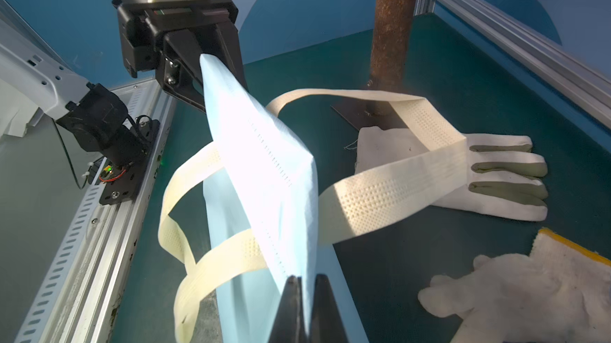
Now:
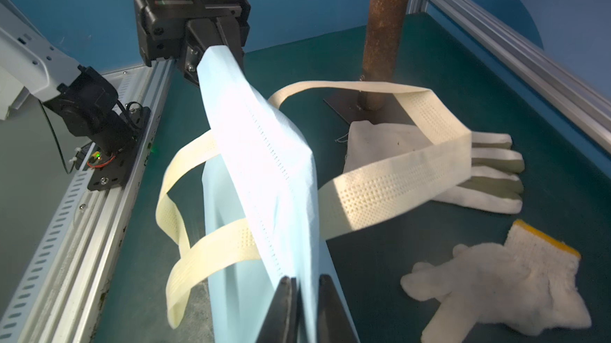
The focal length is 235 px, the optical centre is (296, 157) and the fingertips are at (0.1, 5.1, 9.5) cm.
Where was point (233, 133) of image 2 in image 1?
[236, 143]
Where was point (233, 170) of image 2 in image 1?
[236, 180]
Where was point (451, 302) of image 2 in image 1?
[474, 319]
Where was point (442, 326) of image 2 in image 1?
out of view
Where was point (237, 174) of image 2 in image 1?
[241, 184]
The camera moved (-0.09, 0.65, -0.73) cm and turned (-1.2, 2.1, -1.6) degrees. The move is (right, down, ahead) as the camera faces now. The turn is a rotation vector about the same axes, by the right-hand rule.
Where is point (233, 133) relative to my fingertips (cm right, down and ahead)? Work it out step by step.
In image 1: (236, 143)
Lens distortion: small, but non-square pixels can throw off triangulation
Depth ≈ 13.4 cm
Right of the camera = (x − centre x) × depth ÷ focal length = (233 − 296) × 13.4 ÷ 235 = -3.6 cm
Down from the camera = (y − centre y) × depth ÷ focal length = (133 − 157) × 13.4 ÷ 235 = -1.4 cm
From the fingertips = (right, down, depth) − fingertips = (-3.6, -1.4, 13.4) − (0.1, 5.1, 9.5) = (-3.7, -6.5, 3.9) cm
Between the fingers? no
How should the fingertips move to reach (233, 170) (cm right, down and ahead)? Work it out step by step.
In image 1: (236, 180)
Lens distortion: small, but non-square pixels can throw off triangulation
Depth ≈ 12.8 cm
Right of the camera = (x − centre x) × depth ÷ focal length = (233 − 296) × 12.8 ÷ 235 = -3.4 cm
Down from the camera = (y − centre y) × depth ÷ focal length = (170 − 157) × 12.8 ÷ 235 = 0.7 cm
From the fingertips = (right, down, depth) − fingertips = (-3.4, 0.7, 12.8) − (0.1, 5.1, 9.5) = (-3.5, -4.4, 3.3) cm
Between the fingers? no
